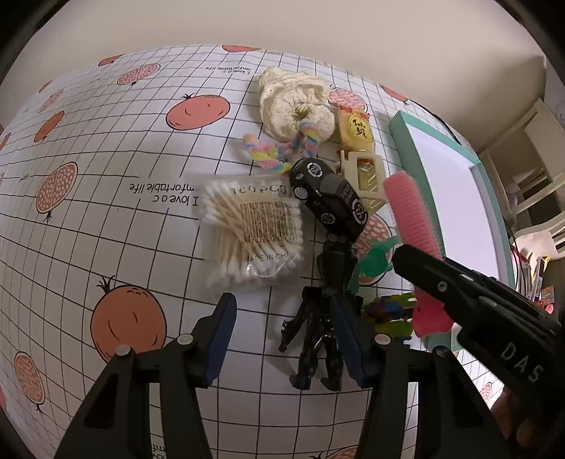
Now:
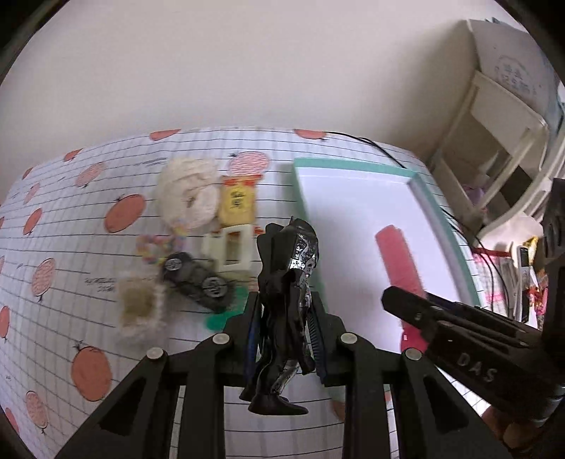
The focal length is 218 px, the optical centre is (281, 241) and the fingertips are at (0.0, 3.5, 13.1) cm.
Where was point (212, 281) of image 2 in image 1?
[357, 204]
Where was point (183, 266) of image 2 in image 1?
[325, 176]
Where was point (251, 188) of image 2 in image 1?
[366, 122]
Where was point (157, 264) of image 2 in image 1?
[281, 171]
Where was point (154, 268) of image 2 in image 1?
[278, 175]
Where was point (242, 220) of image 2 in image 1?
[368, 150]
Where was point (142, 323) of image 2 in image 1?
[276, 251]
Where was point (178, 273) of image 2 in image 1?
[321, 184]
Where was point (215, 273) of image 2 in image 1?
[357, 196]
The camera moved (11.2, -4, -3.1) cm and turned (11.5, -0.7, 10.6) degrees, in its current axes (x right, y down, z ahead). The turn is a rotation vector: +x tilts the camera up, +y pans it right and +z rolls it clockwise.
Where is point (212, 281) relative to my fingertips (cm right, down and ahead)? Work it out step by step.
In image 1: (357, 204)
Lens distortion: small
Corrected for the turn = (357, 204) rotated by (-11.5, 0.7, -10.6) degrees = (354, 234)
Parallax in x = 354 - 212 = 142 px
Pixels from centre = 354 - 281 = 73 px
Depth = (focal length * move right - pixels from centre * move ahead) / parallax = (218 * 11.2 - 73 * (-3.1)) / 142 = (2441.6 - (-226.3)) / 142 = 2667.9 / 142 = 18.8 cm
Right of the camera ≈ -6.2 cm
Down from the camera ≈ 3.7 cm
Offset = (right, down, depth) - fingertips = (-6.2, 3.7, 18.8) - (0.0, 3.5, 13.1) = (-6.2, 0.2, 5.7) cm
Would closing now pinch that exact spot? no
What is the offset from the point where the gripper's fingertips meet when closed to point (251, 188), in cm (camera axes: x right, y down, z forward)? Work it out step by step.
In image 1: (366, 122)
Lens distortion: too large to triangulate
Estimated depth ≈ 25.2 cm
Right of the camera ≈ -3.6 cm
Down from the camera ≈ -6.2 cm
Offset = (right, down, depth) - fingertips = (-3.6, -6.2, 25.2) - (0.0, 3.5, 13.1) = (-3.6, -9.7, 12.1) cm
Would closing now pinch that exact spot? no
